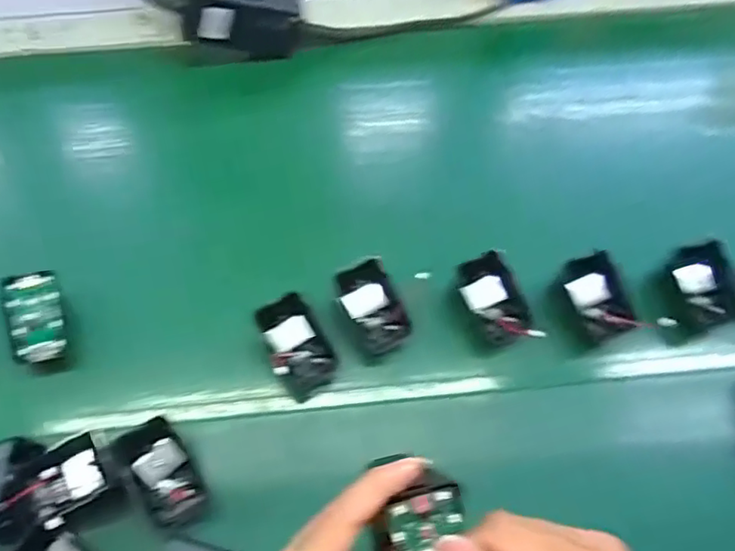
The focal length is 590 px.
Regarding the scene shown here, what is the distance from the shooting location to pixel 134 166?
1.003m

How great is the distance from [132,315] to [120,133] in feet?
1.031

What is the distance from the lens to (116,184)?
0.996 metres

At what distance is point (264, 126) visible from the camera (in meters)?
1.064

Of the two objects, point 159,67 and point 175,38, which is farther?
point 159,67

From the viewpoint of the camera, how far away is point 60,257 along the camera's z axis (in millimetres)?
955

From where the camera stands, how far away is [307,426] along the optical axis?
1.441ft

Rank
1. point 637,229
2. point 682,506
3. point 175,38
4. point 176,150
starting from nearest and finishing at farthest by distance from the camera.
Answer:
1. point 682,506
2. point 175,38
3. point 176,150
4. point 637,229

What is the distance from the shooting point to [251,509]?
0.411m

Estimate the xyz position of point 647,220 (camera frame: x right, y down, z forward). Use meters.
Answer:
(0.523, -0.096, 1.219)

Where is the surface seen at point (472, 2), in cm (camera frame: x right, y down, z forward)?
(11.0, -30.0, 71.8)

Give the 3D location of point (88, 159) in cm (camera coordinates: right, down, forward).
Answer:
(-47.0, -19.3, 96.2)

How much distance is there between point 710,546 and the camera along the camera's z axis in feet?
1.589

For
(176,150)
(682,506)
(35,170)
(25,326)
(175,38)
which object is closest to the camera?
(25,326)

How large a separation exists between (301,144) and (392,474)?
34.83 inches

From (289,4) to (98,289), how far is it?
634mm

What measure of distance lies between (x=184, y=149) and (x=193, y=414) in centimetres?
72.0

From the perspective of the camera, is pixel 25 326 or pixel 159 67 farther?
pixel 159 67

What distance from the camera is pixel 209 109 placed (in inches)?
40.45

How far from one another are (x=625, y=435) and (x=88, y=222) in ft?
2.847

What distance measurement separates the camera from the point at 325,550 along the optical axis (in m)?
0.245

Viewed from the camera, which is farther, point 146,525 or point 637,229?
point 637,229

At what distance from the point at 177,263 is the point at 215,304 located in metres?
0.102
